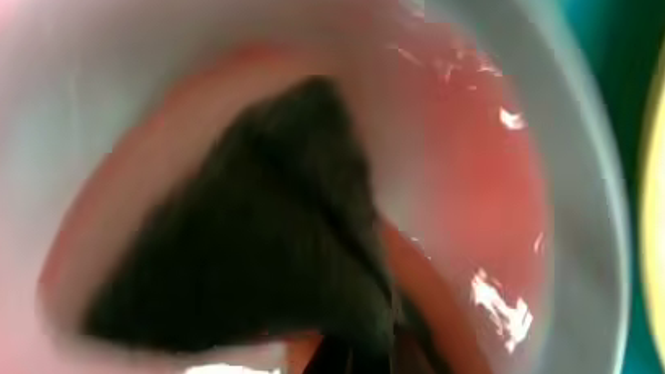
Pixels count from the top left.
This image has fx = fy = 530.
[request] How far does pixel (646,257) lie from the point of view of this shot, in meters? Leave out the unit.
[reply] 0.109
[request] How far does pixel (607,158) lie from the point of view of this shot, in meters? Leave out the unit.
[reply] 0.101
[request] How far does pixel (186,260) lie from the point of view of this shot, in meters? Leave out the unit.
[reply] 0.111
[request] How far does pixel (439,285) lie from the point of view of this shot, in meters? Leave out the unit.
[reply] 0.109
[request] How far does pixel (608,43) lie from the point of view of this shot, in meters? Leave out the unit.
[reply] 0.100
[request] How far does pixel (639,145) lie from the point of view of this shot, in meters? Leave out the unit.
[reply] 0.105
